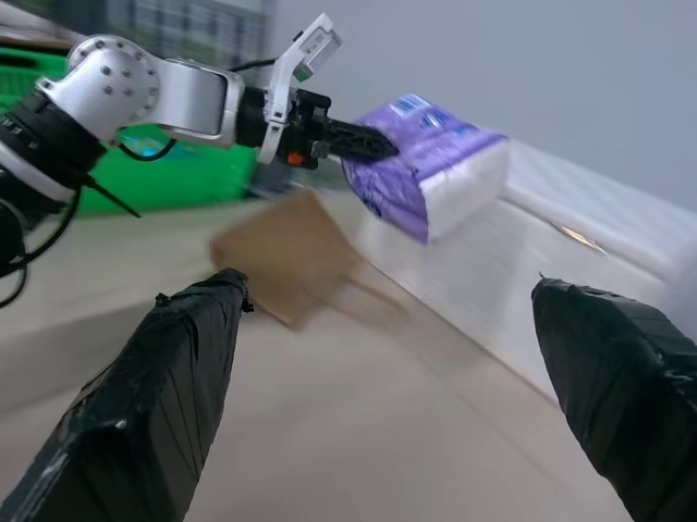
Report the depth value at the point at (664, 282). In cm, please. -> 33.8cm
Quick one: depth of the point at (230, 290) (cm)? -> 9.2cm
Tell me: the point at (510, 431) or the point at (394, 270), which is nearer the camera? -> the point at (510, 431)
Need the farther of the point at (375, 308) and the point at (32, 124) from the camera. -> the point at (375, 308)
distance camera the point at (539, 256)
In cm, please. -> 40.1cm
